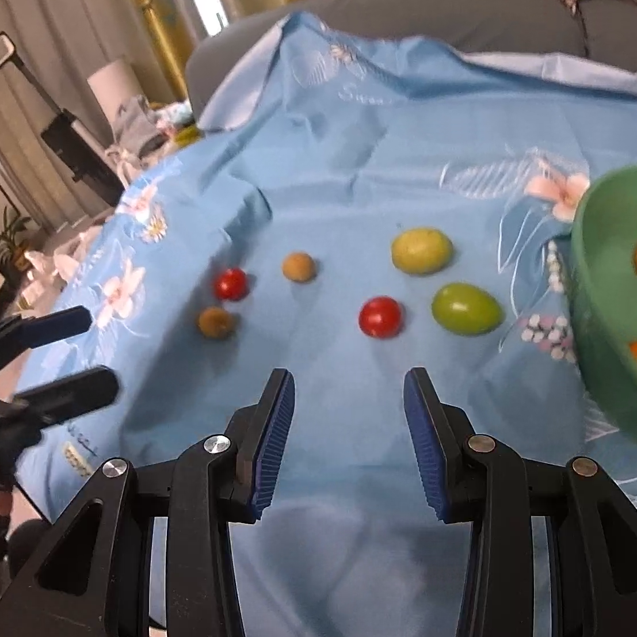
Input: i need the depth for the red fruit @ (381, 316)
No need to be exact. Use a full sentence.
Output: From the lens, the red fruit @ (381, 316) is about 23 centimetres away.
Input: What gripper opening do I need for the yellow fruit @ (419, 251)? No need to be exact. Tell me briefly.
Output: The breadth of the yellow fruit @ (419, 251) is about 5 centimetres.
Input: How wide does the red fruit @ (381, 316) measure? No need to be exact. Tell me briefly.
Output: For the red fruit @ (381, 316), the width is 3 centimetres.
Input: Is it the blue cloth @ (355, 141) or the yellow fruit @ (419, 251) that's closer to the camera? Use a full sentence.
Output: In the comparison between the blue cloth @ (355, 141) and the yellow fruit @ (419, 251), the closer to the camera is the yellow fruit.
